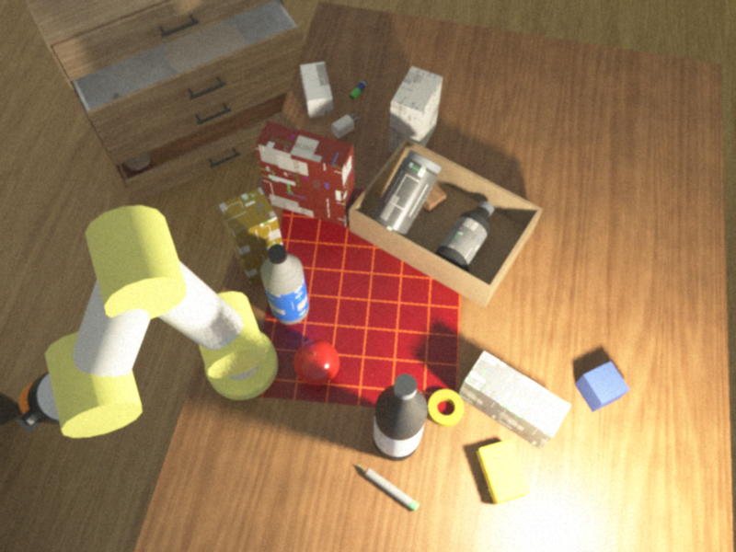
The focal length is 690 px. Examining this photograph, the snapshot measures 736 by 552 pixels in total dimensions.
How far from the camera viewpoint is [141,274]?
0.757m

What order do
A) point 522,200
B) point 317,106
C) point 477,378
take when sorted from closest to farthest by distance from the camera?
point 477,378 < point 522,200 < point 317,106

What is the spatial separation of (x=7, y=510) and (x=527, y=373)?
146.4 cm

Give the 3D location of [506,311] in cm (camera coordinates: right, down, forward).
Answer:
(25.5, 6.5, 126.8)

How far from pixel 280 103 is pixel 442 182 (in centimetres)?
123.2

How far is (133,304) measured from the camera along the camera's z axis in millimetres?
789

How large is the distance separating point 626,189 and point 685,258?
179 mm

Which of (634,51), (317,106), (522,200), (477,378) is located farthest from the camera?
(634,51)

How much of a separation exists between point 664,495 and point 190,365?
1351 mm

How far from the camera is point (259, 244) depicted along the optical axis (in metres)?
1.185

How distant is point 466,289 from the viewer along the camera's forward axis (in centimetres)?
125.3

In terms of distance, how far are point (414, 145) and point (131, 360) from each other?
72.5 centimetres

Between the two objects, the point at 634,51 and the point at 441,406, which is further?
the point at 634,51

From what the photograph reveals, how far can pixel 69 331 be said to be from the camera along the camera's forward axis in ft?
6.780

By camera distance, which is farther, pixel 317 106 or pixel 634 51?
pixel 634 51

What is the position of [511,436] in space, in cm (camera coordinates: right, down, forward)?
(24.2, 27.2, 116.5)

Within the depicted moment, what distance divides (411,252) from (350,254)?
12.5 centimetres

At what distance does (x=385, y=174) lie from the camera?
4.386 ft

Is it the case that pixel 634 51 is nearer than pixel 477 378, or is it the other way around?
pixel 477 378

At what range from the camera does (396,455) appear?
3.626 feet

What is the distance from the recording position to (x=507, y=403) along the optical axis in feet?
3.603

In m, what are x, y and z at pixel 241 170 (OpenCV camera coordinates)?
(-0.429, -0.357, 2.330)

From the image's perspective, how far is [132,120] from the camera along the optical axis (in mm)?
1892
